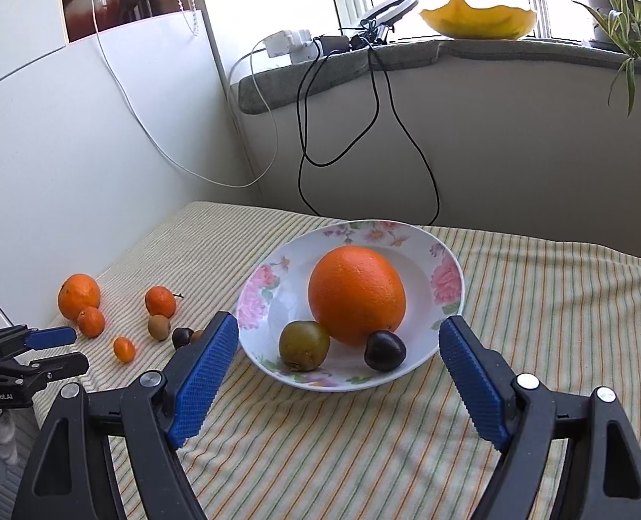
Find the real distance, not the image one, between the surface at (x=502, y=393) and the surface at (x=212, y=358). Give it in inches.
3
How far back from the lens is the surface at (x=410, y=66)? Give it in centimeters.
36
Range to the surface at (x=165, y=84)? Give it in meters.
0.46
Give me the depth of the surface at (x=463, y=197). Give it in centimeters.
46
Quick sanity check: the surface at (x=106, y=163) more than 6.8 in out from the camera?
yes
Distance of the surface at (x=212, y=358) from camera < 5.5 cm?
no
